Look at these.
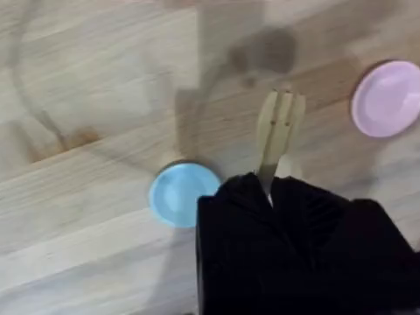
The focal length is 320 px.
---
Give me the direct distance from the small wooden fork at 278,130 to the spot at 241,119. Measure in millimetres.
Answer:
The 3D distance between the small wooden fork at 278,130 and the spot at 241,119 comes to 149 mm.
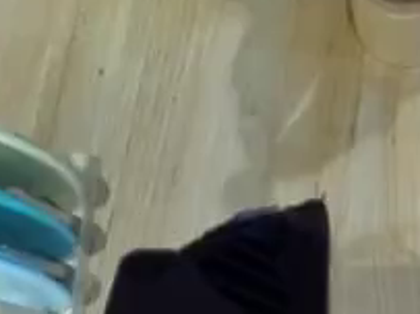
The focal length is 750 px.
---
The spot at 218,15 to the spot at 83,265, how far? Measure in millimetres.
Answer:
A string stretched from the spot at 218,15 to the spot at 83,265 would measure 155 mm.
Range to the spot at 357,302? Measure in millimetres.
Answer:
From where the picture was taken, the spot at 357,302 is about 363 mm away.
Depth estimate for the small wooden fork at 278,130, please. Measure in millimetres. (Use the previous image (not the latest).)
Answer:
The small wooden fork at 278,130 has a depth from the camera of 190 mm.
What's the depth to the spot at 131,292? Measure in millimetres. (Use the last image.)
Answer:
Judging by eye, the spot at 131,292 is 133 mm from the camera.
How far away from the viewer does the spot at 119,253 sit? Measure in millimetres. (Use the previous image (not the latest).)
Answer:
The spot at 119,253 appears at a camera distance of 374 mm.
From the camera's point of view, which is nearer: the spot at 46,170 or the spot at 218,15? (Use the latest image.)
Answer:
Depth-wise, of the spot at 46,170 and the spot at 218,15, the nearer is the spot at 46,170.
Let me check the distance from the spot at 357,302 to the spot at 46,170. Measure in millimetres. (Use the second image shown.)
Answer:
As the crow flies, the spot at 357,302 to the spot at 46,170 is 158 mm.
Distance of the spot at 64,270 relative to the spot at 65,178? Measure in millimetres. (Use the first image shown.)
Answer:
The distance of the spot at 65,178 from the spot at 64,270 is about 121 mm.
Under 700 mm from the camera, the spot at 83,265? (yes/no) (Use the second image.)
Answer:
Yes.
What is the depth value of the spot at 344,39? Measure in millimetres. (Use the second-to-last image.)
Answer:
In camera coordinates, the spot at 344,39 has a depth of 322 mm.
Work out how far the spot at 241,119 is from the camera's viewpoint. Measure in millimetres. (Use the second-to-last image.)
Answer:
In camera coordinates, the spot at 241,119 has a depth of 337 mm.
